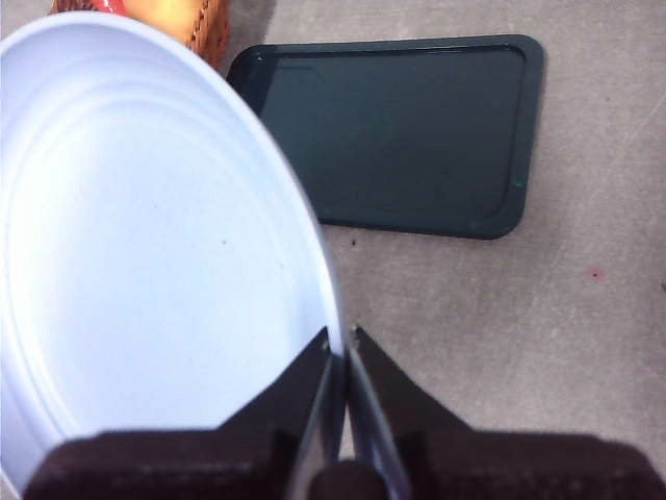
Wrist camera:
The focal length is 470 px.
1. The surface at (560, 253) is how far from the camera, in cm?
30.4 cm
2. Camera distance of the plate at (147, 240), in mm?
173 mm
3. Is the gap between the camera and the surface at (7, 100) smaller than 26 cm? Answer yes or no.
Yes
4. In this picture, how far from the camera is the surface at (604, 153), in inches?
12.5 in
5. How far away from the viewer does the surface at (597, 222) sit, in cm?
30.4 cm
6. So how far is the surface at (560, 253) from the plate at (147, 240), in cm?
25.0 cm
